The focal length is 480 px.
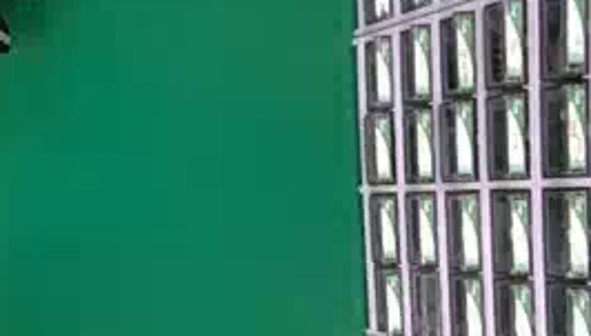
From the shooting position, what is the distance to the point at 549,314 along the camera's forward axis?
419 mm

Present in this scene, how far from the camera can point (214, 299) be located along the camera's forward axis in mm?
415

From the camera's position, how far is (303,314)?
478 mm

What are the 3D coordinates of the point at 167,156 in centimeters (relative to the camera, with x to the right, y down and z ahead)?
(-10.8, -0.9, 39.8)

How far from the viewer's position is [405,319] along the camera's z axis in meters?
0.504

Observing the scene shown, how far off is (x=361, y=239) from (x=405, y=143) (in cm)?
11.5

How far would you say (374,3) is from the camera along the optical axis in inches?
20.97

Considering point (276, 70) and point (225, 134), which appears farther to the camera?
point (276, 70)

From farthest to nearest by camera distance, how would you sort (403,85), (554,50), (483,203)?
(403,85)
(483,203)
(554,50)

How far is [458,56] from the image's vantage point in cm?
46.7

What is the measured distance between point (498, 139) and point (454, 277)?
133mm

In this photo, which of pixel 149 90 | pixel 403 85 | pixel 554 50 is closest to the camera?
pixel 149 90

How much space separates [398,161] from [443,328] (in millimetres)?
171

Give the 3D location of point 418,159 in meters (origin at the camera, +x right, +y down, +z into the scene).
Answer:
(0.120, -0.007, 0.497)

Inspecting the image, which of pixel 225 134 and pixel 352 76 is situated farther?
pixel 352 76

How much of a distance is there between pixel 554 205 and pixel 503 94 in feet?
0.337

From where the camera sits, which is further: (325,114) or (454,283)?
(325,114)

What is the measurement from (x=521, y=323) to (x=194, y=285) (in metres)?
0.286

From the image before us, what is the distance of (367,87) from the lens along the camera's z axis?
0.535 m

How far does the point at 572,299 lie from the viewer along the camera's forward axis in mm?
408

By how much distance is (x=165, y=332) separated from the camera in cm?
38.5

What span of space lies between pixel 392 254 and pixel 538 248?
13.8 cm

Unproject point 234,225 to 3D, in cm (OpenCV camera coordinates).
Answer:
(-5.7, 5.3, 43.4)
